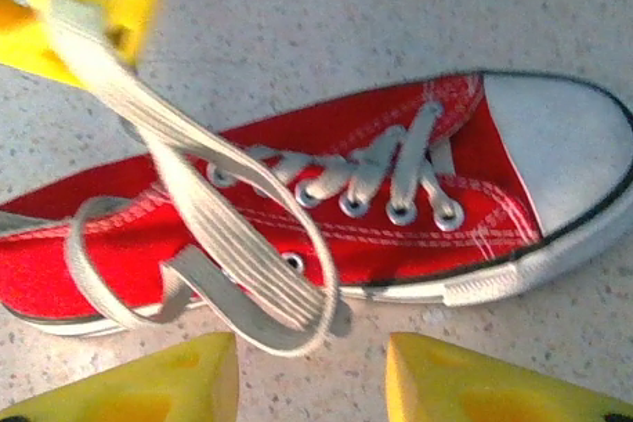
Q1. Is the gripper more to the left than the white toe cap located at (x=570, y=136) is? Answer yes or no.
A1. Yes

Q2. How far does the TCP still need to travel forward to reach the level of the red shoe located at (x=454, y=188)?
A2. 3.5 inches

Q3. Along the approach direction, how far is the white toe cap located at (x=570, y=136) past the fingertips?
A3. 3.7 inches

